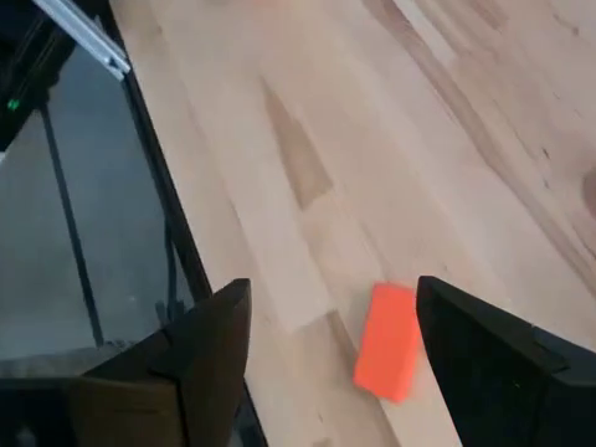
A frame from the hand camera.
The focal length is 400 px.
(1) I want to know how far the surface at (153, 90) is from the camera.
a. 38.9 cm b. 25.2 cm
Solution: a. 38.9 cm
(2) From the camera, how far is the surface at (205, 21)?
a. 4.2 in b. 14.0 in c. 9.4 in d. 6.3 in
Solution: b. 14.0 in
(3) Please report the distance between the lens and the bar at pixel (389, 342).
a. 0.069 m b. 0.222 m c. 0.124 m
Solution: b. 0.222 m
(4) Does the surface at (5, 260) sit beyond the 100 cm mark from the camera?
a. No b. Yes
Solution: b. Yes
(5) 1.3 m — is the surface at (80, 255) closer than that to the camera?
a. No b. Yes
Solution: a. No
